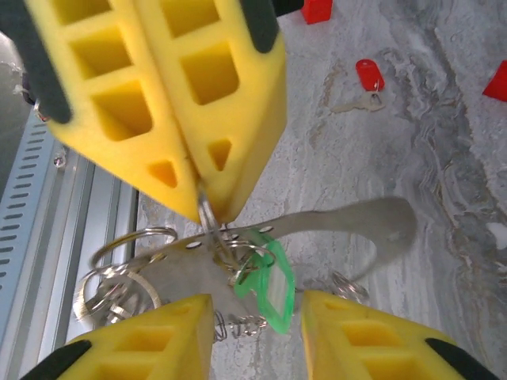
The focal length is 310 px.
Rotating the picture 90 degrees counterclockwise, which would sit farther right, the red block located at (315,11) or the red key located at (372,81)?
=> the red key
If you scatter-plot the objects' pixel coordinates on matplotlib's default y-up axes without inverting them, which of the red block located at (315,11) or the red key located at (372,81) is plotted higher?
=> the red key
